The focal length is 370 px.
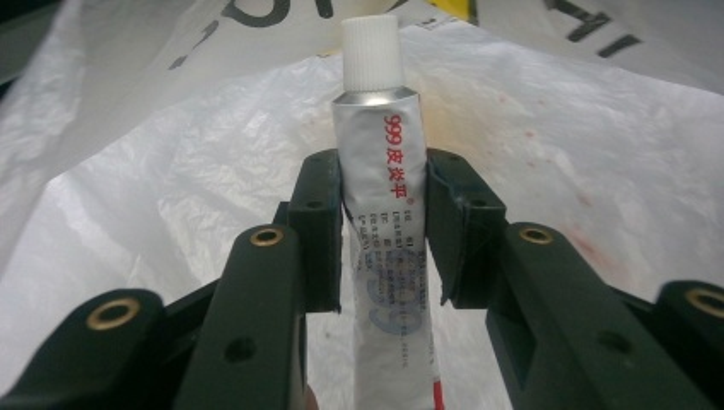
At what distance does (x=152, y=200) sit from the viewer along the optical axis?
0.231 meters

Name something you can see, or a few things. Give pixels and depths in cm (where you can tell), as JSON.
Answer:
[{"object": "silver ointment tube", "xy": [381, 146], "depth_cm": 9.2}, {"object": "clear plastic bag", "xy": [579, 154]}]

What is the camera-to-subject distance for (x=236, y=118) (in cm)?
27.3

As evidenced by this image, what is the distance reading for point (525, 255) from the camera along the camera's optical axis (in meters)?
0.071

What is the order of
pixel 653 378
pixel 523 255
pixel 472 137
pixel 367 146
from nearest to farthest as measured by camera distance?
1. pixel 653 378
2. pixel 523 255
3. pixel 367 146
4. pixel 472 137

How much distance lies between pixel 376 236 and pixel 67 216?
0.230 metres

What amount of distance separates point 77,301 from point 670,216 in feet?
1.043

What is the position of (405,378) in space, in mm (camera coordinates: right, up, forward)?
(13, -52, 110)

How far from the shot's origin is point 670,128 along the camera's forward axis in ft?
0.770

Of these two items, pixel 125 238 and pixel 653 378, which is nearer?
pixel 653 378

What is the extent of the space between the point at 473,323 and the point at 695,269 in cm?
11.2

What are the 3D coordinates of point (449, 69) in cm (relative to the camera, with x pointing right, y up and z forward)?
(6.9, 10.8, 29.3)

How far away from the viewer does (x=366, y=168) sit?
3.79 inches

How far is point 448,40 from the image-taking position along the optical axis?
319 millimetres

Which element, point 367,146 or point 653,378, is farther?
point 367,146

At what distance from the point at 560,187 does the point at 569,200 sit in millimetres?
10

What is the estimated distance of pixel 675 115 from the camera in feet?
0.793

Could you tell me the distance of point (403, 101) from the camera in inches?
3.36
